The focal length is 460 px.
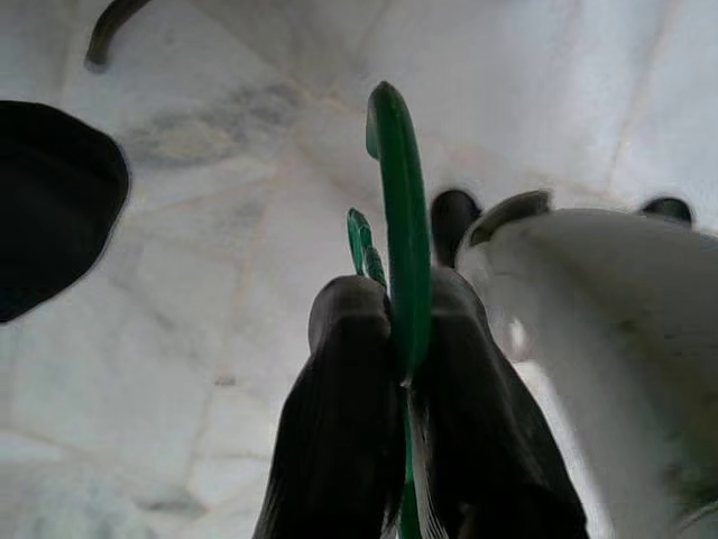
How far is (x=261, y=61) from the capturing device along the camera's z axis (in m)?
0.581

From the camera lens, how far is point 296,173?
0.604 m

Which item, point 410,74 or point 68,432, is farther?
point 68,432

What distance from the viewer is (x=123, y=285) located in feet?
2.203

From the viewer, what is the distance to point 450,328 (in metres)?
0.067

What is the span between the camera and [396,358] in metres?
0.067

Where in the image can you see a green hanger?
(399,225)

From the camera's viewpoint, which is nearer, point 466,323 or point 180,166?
point 466,323

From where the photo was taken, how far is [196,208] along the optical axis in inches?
24.79

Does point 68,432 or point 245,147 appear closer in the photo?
point 245,147

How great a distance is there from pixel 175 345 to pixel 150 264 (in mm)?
126

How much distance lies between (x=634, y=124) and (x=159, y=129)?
2.011ft

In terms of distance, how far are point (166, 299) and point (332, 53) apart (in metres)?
0.414

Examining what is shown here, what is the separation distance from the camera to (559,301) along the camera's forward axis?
162 millimetres

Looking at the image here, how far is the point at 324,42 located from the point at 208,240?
0.306 metres

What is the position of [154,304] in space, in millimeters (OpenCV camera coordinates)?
(-305, 51, 671)

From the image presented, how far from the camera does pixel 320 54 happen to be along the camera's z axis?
57.2cm

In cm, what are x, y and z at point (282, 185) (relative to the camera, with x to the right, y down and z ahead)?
(-10.5, -11.3, 60.9)
